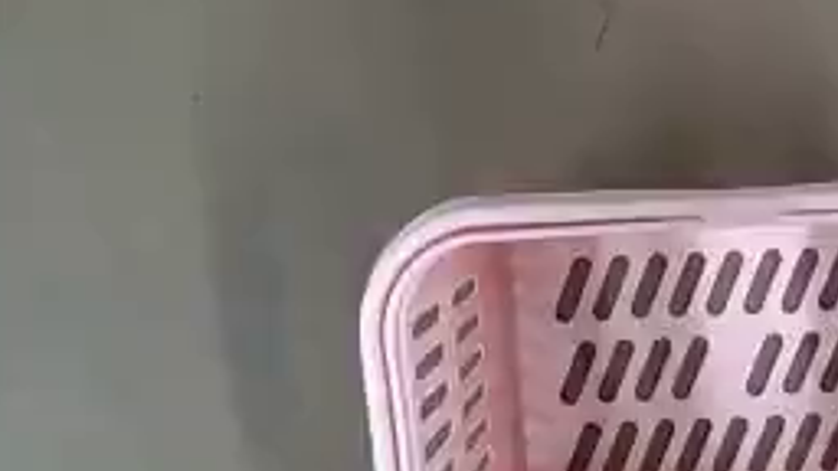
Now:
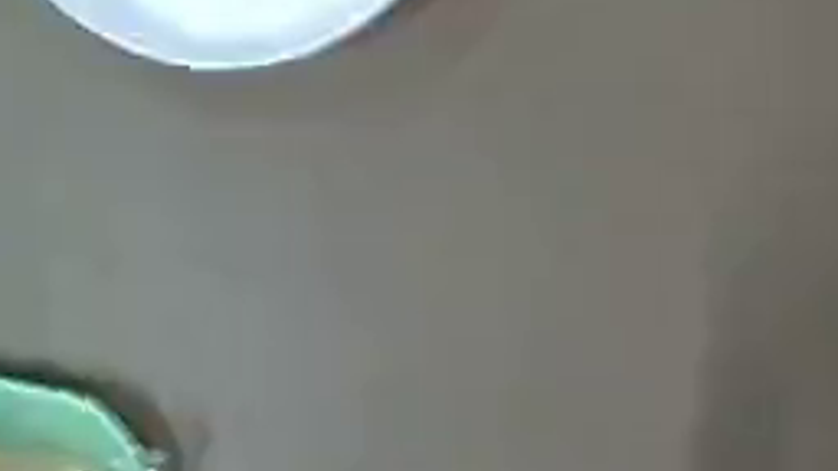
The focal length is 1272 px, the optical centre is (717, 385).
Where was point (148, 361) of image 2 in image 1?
out of view
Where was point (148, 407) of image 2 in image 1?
out of view
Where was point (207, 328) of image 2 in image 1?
out of view
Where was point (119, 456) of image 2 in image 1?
out of view
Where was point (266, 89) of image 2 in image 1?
out of view
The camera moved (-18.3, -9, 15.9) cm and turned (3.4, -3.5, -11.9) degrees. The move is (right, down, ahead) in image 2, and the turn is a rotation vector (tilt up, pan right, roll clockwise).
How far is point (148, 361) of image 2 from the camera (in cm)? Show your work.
In image 1: out of view, so can't triangulate
Depth ≈ 47.3 cm
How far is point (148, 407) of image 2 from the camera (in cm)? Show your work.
In image 1: out of view, so can't triangulate
Depth ≈ 47.6 cm
